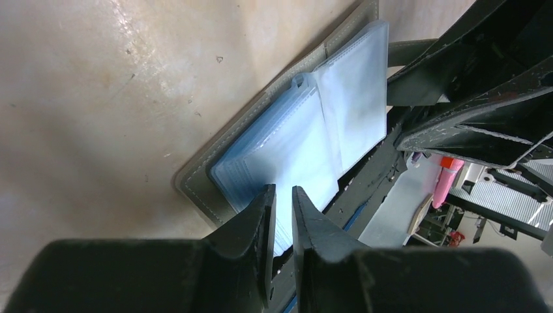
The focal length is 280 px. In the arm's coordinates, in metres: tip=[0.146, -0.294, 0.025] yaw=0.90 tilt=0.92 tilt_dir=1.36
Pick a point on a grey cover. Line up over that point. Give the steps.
Grey cover: at (212, 166)
Spot straight below the gripper: (281, 193)
Error right in the image ~ -0.032 m
Error up in the image ~ 0.027 m
Image right, in the arm's axes = (cos(yaw), sin(yaw)) = (cos(0.90), sin(0.90)) = (0.622, 0.783)
Image up, in the arm's axes = (-sin(yaw), cos(yaw)) = (-0.783, 0.622)
Move = error right * image right + error up * image up = -0.032 * (0.622, 0.783) + 0.027 * (-0.783, 0.622) = (-0.041, -0.008) m
New position = tip + move = (0.146, -0.294) + (-0.041, -0.008) = (0.105, -0.302) m
Distance to move = sqrt((-0.041)**2 + (-0.008)**2) = 0.042 m
Lined up before the move (within 0.02 m)? 0.042 >= 0.02, so no
